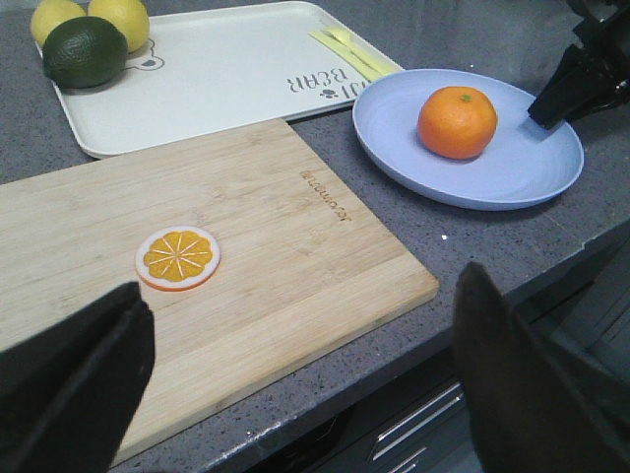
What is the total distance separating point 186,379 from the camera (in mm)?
280

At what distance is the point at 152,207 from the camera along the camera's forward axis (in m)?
0.375

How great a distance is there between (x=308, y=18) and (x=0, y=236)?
1.676 ft

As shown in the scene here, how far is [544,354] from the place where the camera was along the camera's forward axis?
0.080 meters

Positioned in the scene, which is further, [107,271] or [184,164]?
[184,164]

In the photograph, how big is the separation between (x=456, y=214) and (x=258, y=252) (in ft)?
0.602

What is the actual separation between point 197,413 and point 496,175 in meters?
0.343

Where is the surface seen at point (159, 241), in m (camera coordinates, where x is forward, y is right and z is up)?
(0.347, -0.112, -0.020)

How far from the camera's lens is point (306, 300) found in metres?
0.329

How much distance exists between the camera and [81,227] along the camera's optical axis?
35.2 cm

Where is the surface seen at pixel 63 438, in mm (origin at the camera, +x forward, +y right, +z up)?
(72, -37, -33)

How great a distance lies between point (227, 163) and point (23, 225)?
162mm

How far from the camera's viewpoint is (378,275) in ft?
1.147

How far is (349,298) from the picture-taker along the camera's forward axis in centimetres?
33.4

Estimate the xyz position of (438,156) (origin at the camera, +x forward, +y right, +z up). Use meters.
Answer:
(0.484, 0.123, 0.058)

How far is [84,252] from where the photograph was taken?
0.337m

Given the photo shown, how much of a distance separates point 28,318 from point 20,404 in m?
0.270

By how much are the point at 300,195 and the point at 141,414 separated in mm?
205

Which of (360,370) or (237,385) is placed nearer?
(237,385)

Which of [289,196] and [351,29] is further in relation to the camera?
[351,29]

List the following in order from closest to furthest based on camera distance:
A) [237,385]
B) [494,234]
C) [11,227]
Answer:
[237,385] → [11,227] → [494,234]

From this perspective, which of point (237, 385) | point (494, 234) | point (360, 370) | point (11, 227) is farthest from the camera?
point (494, 234)

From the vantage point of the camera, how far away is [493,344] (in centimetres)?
9.1
